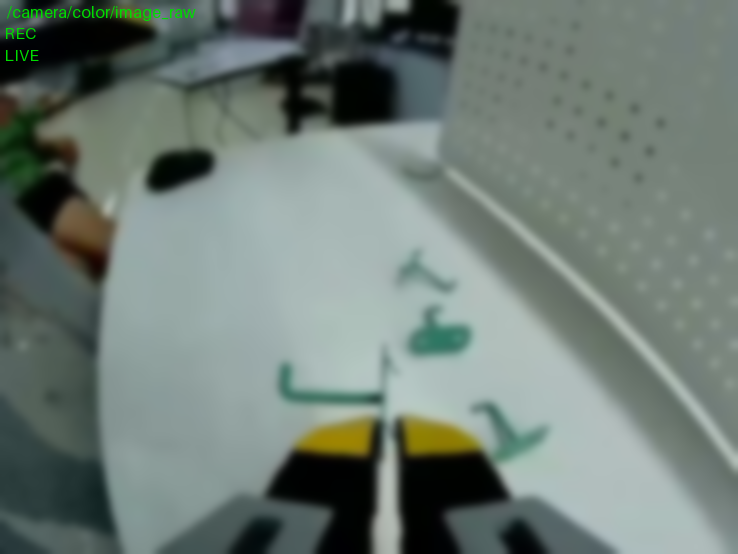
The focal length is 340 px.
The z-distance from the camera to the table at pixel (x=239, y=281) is 27 centimetres.
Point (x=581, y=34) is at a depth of 19 centimetres.
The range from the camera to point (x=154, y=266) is 27 centimetres.
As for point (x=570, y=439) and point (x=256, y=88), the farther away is point (x=256, y=88).
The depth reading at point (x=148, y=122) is 275 centimetres.
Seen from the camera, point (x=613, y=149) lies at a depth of 21 centimetres.
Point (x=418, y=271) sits 29 centimetres from the camera.
